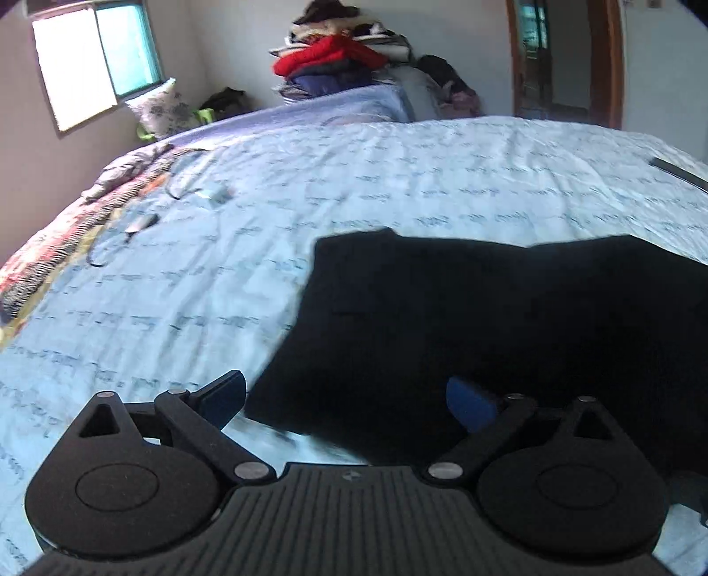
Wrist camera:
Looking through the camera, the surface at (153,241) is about 41.6 cm away.
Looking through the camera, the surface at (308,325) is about 22.5 cm away.
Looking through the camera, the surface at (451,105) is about 196.2 cm away.
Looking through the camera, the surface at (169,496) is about 4.7 cm away.
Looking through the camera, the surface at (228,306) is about 27.1 cm away.
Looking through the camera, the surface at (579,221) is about 28.3 cm away.
